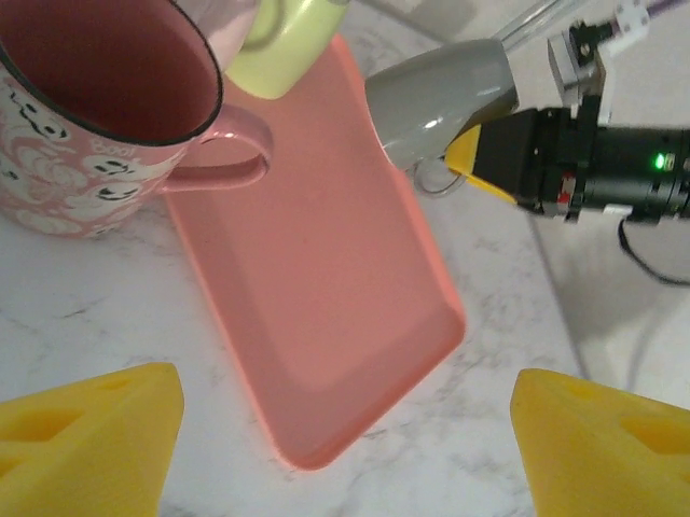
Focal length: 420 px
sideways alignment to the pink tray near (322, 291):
left by 2 cm
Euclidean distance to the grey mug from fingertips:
26 cm
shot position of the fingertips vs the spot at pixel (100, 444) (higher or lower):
higher
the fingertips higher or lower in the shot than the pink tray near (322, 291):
lower
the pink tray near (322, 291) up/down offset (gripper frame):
down by 13 cm
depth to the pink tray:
35 cm
